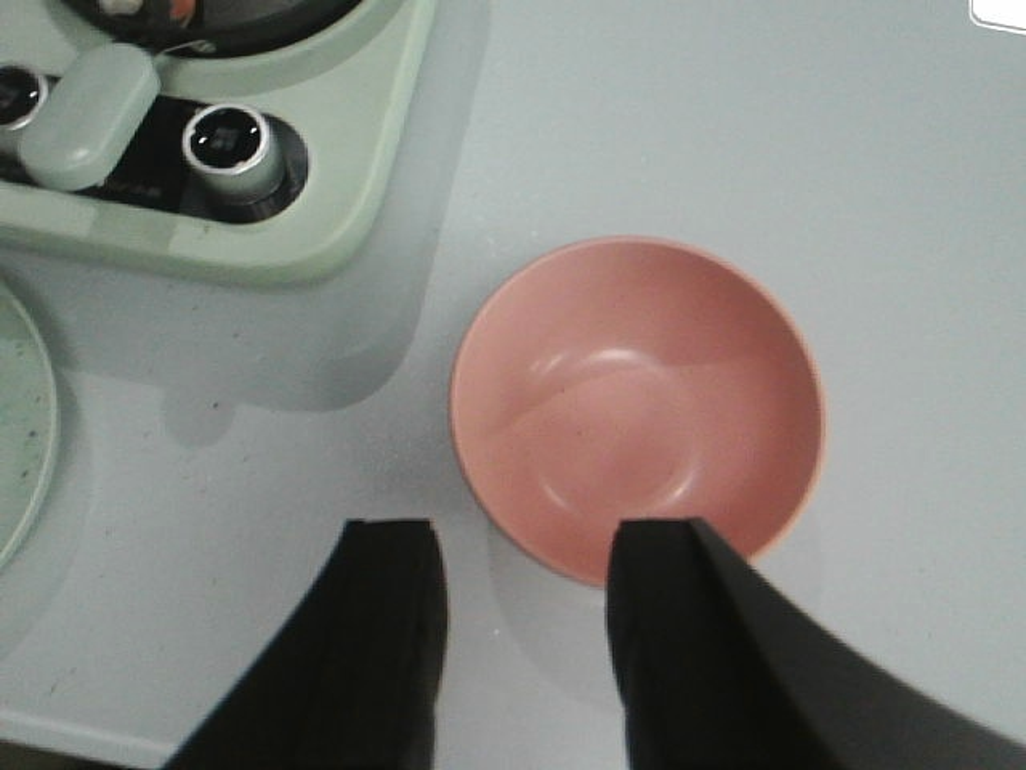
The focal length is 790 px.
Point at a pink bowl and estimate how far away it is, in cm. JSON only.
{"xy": [635, 384], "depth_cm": 33.7}
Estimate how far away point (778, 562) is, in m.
0.325
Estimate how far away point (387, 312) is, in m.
0.358
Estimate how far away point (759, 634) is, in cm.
8.1
